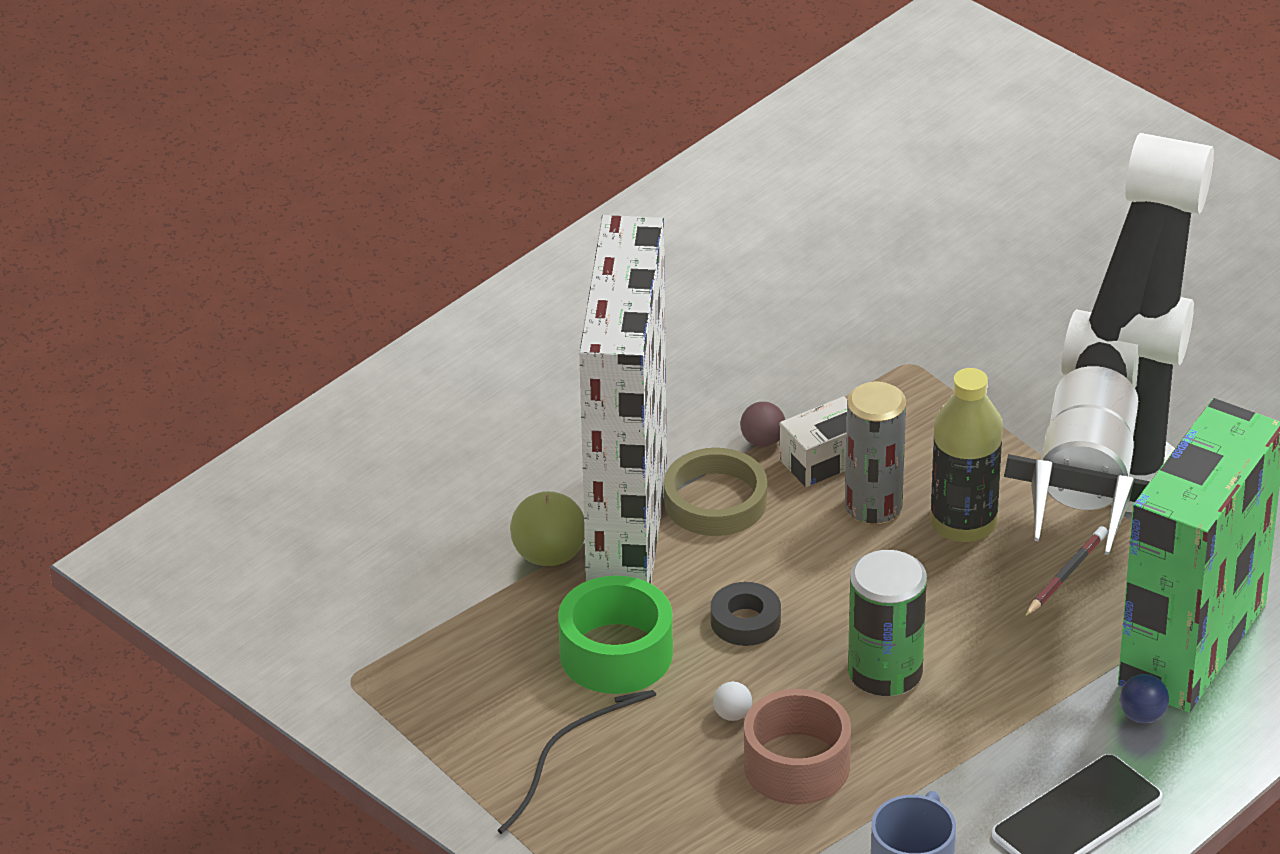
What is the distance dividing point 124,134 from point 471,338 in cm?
140.9

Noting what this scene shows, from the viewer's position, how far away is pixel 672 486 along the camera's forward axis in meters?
3.912

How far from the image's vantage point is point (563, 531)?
3829mm

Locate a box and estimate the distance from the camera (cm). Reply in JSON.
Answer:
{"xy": [624, 398], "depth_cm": 365.9}

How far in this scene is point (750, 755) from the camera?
3.638 m

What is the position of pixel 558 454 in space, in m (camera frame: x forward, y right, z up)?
(3.985, -0.076, -0.026)

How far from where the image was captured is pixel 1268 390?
13.255 ft

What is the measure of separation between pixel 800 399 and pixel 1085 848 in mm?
630

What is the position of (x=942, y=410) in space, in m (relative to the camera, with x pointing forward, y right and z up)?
(3.825, 0.271, 0.015)

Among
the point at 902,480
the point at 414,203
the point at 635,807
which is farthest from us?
the point at 414,203

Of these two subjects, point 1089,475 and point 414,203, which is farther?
point 414,203

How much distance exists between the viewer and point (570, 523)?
3834 mm

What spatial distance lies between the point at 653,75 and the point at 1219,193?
4.449ft

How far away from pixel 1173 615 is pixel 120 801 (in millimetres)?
1353

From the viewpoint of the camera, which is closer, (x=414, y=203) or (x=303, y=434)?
(x=303, y=434)

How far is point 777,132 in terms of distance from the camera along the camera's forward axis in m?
4.352

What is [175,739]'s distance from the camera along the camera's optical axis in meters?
4.595

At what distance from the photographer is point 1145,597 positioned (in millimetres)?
3661
